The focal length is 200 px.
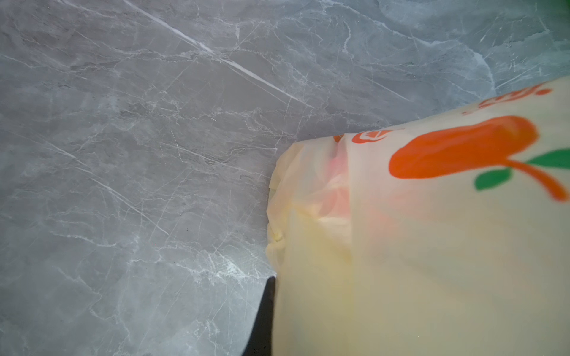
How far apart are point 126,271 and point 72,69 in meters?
0.254

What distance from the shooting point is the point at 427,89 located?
0.262 m

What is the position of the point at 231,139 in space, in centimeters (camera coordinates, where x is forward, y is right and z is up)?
(25.8, -6.0, 4.2)

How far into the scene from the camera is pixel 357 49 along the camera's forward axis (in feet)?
0.866

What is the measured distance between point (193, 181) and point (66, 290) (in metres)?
0.202

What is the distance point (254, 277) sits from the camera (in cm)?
25.1

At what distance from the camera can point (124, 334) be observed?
24.7 centimetres

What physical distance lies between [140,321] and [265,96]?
307 mm

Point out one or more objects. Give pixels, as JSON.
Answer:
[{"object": "bag", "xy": [432, 246]}]

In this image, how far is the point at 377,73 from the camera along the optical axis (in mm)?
263

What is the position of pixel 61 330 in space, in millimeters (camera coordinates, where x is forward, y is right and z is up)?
(247, -268, -181)

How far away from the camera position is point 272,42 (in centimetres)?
26.4

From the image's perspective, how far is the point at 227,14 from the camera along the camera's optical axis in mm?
265

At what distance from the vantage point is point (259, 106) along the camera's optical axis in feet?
0.852

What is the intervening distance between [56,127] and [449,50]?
20.59 inches
